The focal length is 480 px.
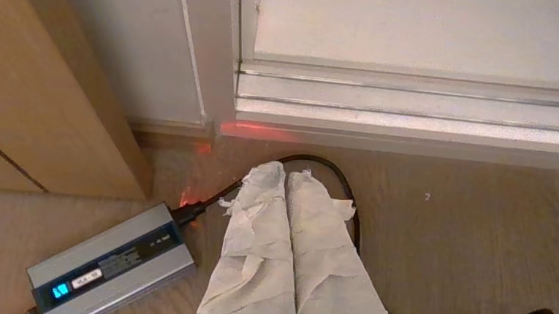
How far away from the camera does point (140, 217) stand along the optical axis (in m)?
0.69

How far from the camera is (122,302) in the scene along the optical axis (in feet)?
2.12

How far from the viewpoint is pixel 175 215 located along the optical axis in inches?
28.60

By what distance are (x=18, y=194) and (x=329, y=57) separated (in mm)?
553

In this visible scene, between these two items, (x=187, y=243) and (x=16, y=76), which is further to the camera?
(x=187, y=243)

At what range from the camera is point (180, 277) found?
68.9 centimetres

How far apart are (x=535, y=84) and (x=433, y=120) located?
18.0cm

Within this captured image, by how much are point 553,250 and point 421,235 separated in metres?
0.21

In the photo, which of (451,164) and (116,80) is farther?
(451,164)

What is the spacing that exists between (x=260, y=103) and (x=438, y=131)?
28.1cm

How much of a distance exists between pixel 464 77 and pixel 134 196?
1.841 feet

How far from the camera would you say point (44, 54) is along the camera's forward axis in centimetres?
38.1

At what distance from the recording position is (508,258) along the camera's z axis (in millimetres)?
778

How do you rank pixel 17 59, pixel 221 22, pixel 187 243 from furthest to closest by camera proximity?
pixel 187 243 > pixel 221 22 > pixel 17 59

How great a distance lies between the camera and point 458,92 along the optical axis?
0.81 m

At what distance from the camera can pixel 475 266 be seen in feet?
2.52

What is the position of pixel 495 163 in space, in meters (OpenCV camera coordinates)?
(0.356, 0.013, 0.841)

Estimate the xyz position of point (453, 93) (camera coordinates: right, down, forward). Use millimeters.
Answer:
(272, -100, 803)

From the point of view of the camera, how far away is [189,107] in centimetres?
71.2

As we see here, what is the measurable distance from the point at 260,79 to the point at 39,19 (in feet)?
1.52

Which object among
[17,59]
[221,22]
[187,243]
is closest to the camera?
[17,59]

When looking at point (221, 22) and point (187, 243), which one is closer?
point (221, 22)

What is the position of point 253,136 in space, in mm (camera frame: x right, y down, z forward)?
(-48, -34, 815)
